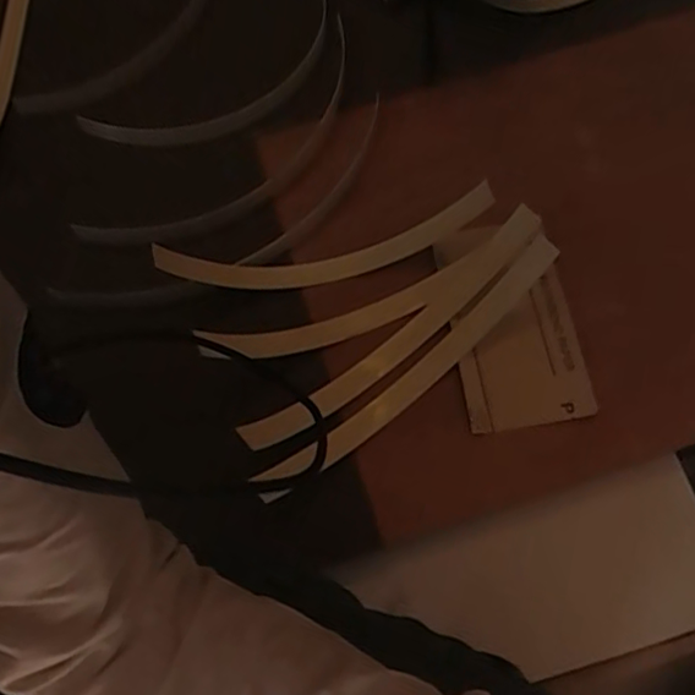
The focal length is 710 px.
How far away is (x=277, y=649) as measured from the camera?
0.327 metres

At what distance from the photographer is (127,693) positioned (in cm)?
33.1

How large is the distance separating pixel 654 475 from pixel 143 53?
3.272 ft

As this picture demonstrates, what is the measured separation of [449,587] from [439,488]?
75 mm

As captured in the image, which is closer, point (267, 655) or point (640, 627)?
point (267, 655)

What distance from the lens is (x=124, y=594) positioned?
12.62 inches

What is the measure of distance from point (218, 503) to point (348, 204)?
283 mm

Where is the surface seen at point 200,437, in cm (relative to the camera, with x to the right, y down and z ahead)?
(-10.9, 6.6, 52.7)

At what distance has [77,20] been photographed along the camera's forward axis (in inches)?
45.00

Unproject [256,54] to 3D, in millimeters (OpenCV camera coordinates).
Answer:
(-132, -424, 1032)

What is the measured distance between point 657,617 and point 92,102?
0.666 m

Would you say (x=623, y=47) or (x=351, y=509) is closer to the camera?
(x=351, y=509)

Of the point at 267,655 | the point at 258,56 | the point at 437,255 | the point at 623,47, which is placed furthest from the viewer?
the point at 258,56

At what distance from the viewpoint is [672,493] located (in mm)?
568

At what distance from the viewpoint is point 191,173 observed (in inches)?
27.09

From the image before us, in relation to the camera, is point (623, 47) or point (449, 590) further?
point (623, 47)

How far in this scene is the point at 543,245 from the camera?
21.95 inches

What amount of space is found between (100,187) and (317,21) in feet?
1.136

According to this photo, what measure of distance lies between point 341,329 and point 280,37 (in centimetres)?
54.7

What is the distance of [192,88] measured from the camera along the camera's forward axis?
3.892 feet

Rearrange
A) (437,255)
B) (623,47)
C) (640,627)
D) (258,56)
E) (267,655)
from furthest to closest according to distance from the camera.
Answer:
(258,56) → (623,47) → (437,255) → (640,627) → (267,655)

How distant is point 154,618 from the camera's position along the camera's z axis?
334 mm

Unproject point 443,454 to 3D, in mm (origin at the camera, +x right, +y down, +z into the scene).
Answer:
(77, 85, 568)
